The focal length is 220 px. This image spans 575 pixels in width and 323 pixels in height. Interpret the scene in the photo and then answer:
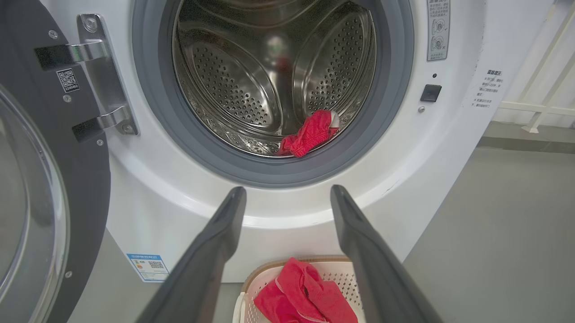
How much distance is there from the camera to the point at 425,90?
28.1cm

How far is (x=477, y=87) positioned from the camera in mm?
262

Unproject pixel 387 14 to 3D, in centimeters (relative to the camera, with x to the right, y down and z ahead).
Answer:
(11.0, -17.7, 23.7)

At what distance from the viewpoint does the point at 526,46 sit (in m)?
0.228

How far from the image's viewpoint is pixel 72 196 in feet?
0.678

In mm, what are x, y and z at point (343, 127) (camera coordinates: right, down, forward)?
(93, -76, 366)

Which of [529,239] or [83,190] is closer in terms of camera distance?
[83,190]

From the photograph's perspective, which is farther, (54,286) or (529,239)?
(529,239)

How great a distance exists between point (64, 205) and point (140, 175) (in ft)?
0.416

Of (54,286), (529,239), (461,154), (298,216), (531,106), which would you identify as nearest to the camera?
(54,286)

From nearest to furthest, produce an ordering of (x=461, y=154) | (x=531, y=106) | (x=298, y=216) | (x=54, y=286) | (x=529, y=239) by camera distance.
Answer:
(x=54, y=286) < (x=461, y=154) < (x=298, y=216) < (x=529, y=239) < (x=531, y=106)

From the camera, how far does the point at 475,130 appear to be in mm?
293

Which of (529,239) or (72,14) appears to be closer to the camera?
(72,14)

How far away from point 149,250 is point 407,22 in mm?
539

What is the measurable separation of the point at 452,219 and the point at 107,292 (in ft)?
3.423

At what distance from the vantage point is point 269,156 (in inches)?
15.23

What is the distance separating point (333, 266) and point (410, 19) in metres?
0.438

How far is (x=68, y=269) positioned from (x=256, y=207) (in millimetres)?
261

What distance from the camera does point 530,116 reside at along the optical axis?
1.152 m

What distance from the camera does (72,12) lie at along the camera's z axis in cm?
21.0

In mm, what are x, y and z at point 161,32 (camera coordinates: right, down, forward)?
(-139, -154, 233)

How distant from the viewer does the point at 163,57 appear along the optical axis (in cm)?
25.2

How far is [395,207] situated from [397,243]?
94mm
